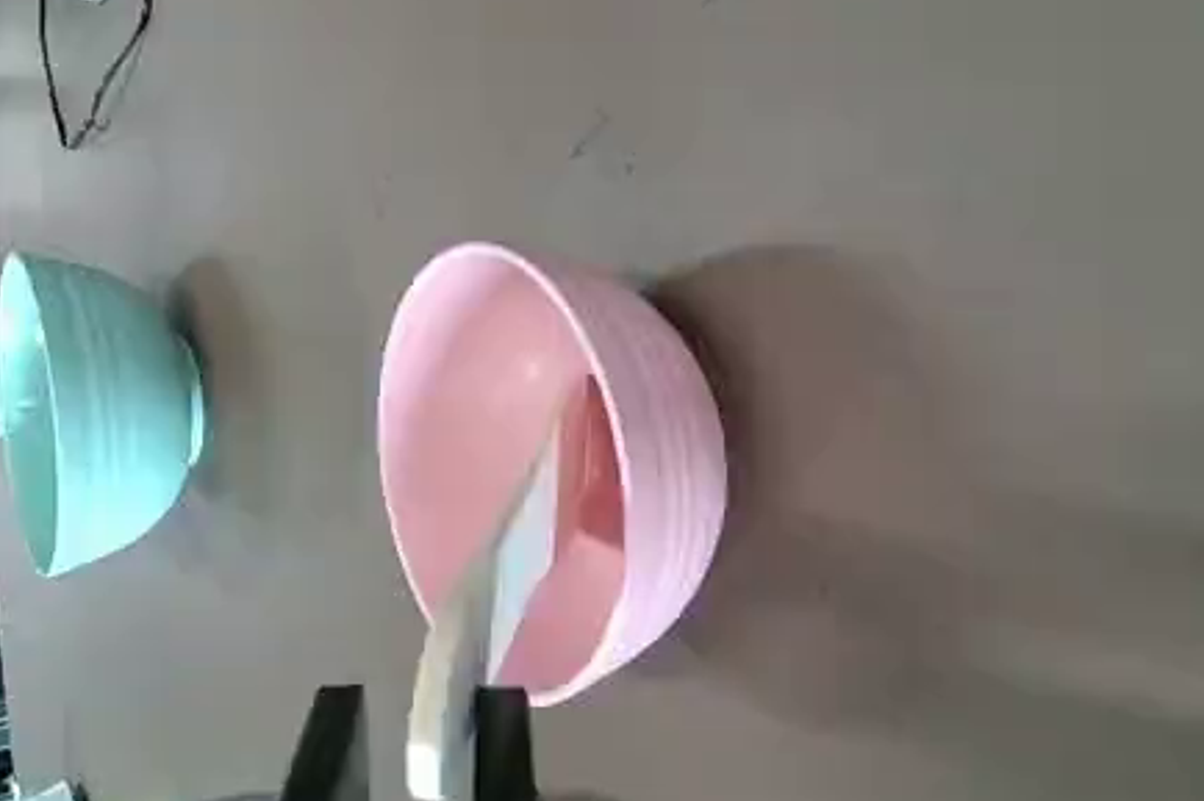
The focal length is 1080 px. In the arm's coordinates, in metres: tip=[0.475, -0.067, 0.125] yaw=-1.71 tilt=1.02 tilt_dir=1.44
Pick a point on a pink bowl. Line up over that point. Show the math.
Pink bowl: at (495, 336)
Going straight down, the gripper lands at: (436, 729)
Offset right in the picture ≈ -0.138 m (measured in the arm's xy plane; from this camera angle, the point appears right of the landing spot)
Offset up in the picture ≈ 0.039 m
Picture right, in the arm's axes = (cos(yaw), sin(yaw)) = (cos(-1.71), sin(-1.71)) = (-0.139, -0.990)
Picture up, in the arm's axes = (-sin(yaw), cos(yaw)) = (0.990, -0.139)
Move = offset right × picture right + offset up × picture up = -0.138 × (-0.139, -0.990) + 0.039 × (0.990, -0.139) = (0.058, 0.131) m
New position = tip + move = (0.475, -0.067) + (0.058, 0.131) = (0.533, 0.064) m
Length of the move = √(0.058² + 0.131²) = 0.143 m
Already lined up (within 0.02 m)? 0.143 ≥ 0.02, so no
